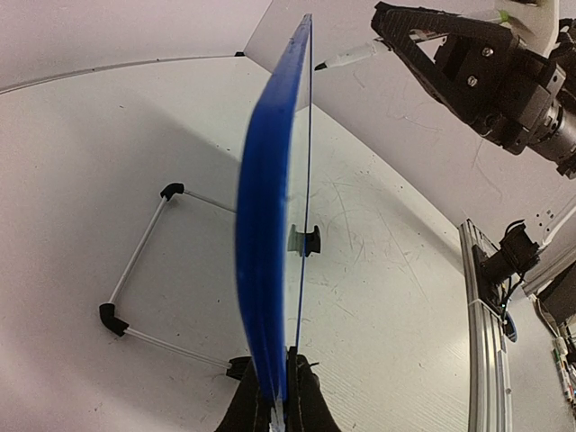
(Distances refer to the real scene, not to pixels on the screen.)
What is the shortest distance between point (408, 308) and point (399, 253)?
10.5 cm

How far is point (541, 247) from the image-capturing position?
43.1 centimetres

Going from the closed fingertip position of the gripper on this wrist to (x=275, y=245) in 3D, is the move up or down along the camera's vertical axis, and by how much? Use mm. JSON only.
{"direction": "up", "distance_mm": 47}

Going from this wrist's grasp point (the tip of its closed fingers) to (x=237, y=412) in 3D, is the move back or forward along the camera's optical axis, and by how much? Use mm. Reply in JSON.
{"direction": "back", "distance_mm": 32}

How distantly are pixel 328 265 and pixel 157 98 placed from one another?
0.335 m

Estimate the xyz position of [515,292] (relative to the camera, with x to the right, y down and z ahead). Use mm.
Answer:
(619, 218, 624)

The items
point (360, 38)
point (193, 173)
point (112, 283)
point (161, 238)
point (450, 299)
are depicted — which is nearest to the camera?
point (112, 283)

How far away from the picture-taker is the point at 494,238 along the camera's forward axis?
2.226 ft

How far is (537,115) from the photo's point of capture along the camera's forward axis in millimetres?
134

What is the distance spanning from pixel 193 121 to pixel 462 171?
61.7cm

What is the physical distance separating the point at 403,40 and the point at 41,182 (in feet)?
1.012

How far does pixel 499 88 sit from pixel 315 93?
629 mm

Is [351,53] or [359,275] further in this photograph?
[359,275]

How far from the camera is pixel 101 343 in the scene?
0.173 m

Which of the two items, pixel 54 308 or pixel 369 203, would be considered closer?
pixel 54 308

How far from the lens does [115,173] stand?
11.01 inches

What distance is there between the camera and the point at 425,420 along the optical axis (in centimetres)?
25.1

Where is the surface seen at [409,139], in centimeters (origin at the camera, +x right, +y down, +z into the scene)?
(31.0, -17.2, 68.1)

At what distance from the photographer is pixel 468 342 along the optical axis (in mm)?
386

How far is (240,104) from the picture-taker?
524mm

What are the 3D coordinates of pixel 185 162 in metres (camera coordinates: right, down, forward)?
(-0.111, -0.056, 0.346)

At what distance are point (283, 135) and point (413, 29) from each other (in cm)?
15.1

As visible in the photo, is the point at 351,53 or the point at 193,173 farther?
the point at 193,173

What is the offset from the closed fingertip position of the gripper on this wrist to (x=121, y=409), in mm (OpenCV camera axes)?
(-102, 76, 56)

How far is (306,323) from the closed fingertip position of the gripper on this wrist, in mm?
192

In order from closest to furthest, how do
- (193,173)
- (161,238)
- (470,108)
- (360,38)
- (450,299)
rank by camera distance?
(470,108), (161,238), (193,173), (450,299), (360,38)

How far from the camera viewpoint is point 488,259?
546 mm
